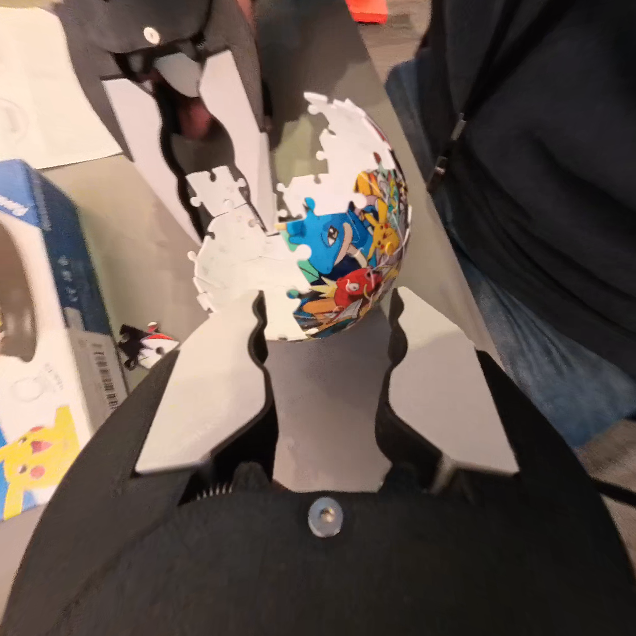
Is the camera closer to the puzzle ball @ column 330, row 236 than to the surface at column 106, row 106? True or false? True.
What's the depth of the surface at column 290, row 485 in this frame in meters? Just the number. 0.208
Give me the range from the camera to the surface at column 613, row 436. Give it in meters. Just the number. 0.984
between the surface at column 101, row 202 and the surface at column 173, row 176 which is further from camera surface at column 101, row 202
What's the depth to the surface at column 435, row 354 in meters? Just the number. 0.087
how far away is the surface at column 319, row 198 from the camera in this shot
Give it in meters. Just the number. 0.107
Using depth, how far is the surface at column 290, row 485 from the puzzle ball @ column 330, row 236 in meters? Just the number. 0.178
